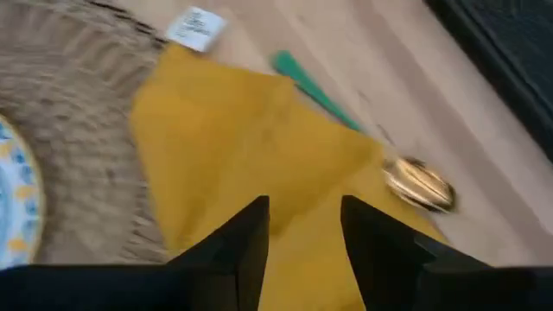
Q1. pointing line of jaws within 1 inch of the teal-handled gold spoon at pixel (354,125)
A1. no

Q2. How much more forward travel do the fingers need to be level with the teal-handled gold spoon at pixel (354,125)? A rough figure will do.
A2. 6 inches

